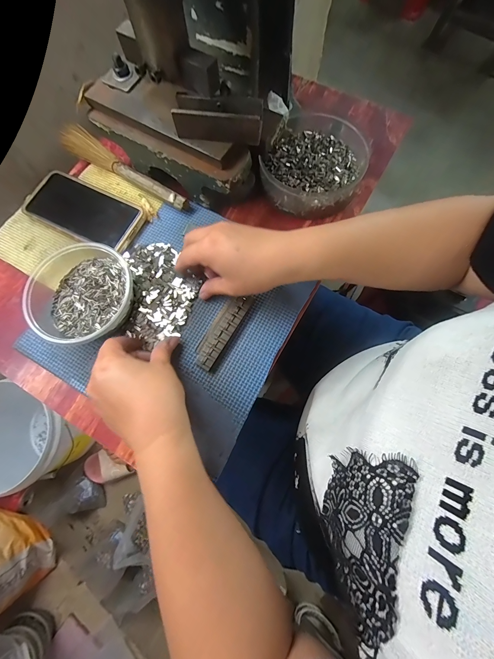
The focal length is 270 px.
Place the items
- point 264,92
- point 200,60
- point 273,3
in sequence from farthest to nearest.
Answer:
point 264,92, point 273,3, point 200,60

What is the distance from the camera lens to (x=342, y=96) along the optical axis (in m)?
0.43

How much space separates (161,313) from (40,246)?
0.20 metres

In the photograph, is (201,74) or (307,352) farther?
(307,352)

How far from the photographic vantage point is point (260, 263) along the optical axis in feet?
0.85

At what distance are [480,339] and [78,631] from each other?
3.393ft

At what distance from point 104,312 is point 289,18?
0.41 meters

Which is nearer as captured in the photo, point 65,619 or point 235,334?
point 235,334

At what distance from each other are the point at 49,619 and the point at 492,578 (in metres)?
1.03

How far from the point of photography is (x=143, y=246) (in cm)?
35.5

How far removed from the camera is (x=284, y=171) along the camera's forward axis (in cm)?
36.5

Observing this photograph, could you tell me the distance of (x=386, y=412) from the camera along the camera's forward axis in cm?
20.6

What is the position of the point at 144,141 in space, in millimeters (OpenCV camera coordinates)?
(-120, -219, 321)

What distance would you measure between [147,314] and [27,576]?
0.77 meters

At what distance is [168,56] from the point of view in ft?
0.85

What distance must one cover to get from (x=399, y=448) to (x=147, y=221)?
372 mm

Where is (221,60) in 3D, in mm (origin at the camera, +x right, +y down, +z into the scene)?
(-30, -321, 328)

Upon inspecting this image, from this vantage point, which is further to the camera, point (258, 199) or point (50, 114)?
point (50, 114)

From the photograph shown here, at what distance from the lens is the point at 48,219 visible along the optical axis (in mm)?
359

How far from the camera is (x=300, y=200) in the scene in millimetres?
356

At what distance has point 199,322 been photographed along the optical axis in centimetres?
32.8

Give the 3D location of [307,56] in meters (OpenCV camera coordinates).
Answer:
(0.156, -0.701, 0.704)

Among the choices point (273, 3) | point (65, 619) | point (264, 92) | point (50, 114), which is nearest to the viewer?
point (273, 3)
